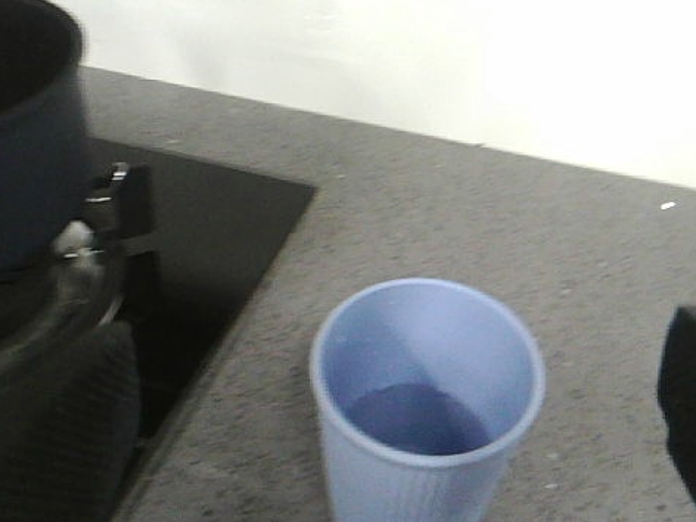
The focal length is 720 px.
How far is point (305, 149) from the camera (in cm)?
55.8
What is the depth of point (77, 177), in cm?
35.4
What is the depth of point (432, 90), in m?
0.583
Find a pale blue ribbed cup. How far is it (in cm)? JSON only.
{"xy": [435, 472], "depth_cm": 23.3}
